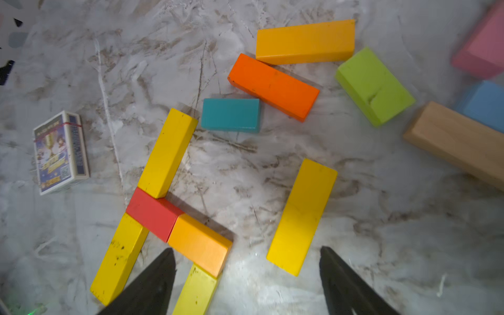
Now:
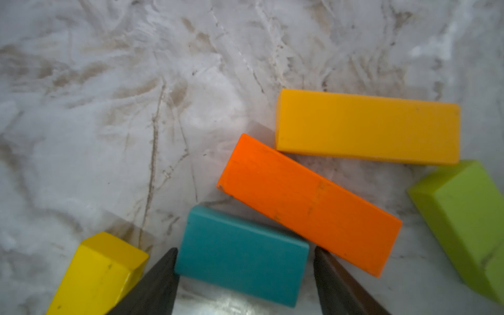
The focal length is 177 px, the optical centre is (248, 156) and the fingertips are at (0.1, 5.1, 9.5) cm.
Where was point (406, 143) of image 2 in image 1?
[323, 44]
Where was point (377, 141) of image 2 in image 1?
[307, 46]
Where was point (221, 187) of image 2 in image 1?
[229, 78]
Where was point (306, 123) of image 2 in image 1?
[270, 43]
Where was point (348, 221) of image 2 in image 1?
[290, 88]
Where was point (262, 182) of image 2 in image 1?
[248, 74]
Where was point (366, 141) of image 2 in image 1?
[302, 47]
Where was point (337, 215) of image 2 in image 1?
[284, 86]
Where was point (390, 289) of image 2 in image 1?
[324, 131]
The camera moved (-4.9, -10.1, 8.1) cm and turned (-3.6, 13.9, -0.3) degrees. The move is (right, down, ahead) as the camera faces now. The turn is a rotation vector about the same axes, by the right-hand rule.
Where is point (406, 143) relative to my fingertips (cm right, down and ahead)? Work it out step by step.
Match in image 1: (323, 44)
Lens distortion: small
With the camera's turn undone = (323, 44) rotated by (3.6, -13.9, 0.3) degrees = (279, 37)
Shift in x = 279 - 406 = -127 px
Pixels from centre = 279 - 248 = 31 px
Depth = (focal length · move right - pixels from centre · move ahead) / shift = (177 · (-4.9) - 31 · 8.1) / (-127) = (-867.3 - 251.1) / (-127) = -1118.4 / (-127) = 8.8 cm
Right of the camera = (x - centre x) · depth / focal length = (406 - 248) · 8.8 / 177 = 7.9 cm
Down from the camera = (y - centre y) · depth / focal length = (143 - 156) · 8.8 / 177 = -0.6 cm
Offset = (right, down, depth) - fingertips = (7.9, -0.6, 8.8) - (0.1, 5.1, 9.5) = (7.8, -5.7, -0.7) cm
Is that point where the fingertips would close? no
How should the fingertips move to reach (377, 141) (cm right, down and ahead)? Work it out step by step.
Match in image 1: (307, 46)
Lens distortion: small
With the camera's turn undone = (307, 46) rotated by (3.6, -13.9, 0.3) degrees = (264, 36)
Shift in x = 264 - 377 = -113 px
Pixels from centre = 264 - 248 = 16 px
Depth = (focal length · move right - pixels from centre · move ahead) / shift = (177 · (-4.9) - 16 · 8.1) / (-113) = (-867.3 - 129.6) / (-113) = -996.9 / (-113) = 8.8 cm
Right of the camera = (x - centre x) · depth / focal length = (377 - 248) · 8.8 / 177 = 6.4 cm
Down from the camera = (y - centre y) · depth / focal length = (141 - 156) · 8.8 / 177 = -0.7 cm
Offset = (right, down, depth) - fingertips = (6.4, -0.7, 8.8) - (0.1, 5.1, 9.5) = (6.3, -5.8, -0.7) cm
Is that point where the fingertips would close? no
